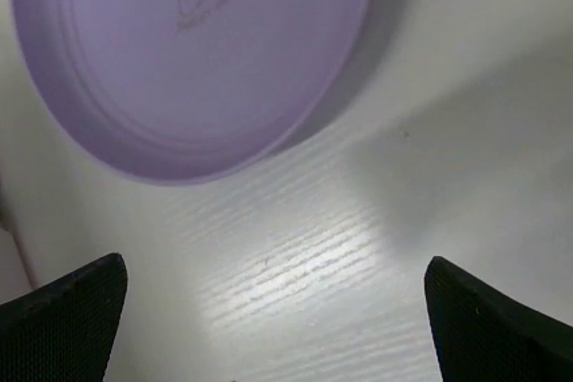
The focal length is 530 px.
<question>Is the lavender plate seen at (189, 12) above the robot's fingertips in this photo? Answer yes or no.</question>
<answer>Yes</answer>
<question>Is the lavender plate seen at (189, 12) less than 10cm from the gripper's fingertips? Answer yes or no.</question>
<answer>No</answer>
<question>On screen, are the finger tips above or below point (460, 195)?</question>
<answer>Below</answer>
